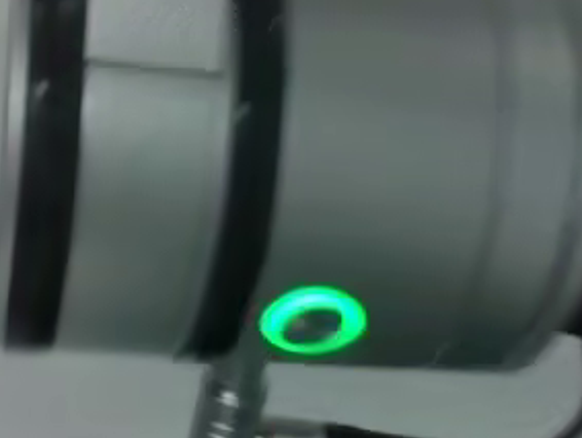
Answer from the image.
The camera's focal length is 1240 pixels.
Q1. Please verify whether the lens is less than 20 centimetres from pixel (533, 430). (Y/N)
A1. N

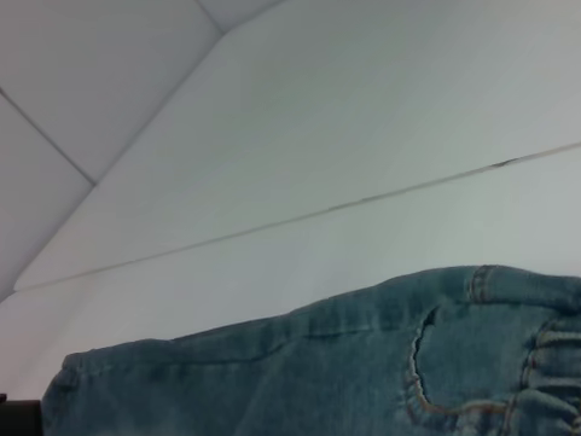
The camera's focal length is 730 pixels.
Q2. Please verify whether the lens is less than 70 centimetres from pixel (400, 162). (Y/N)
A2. Y

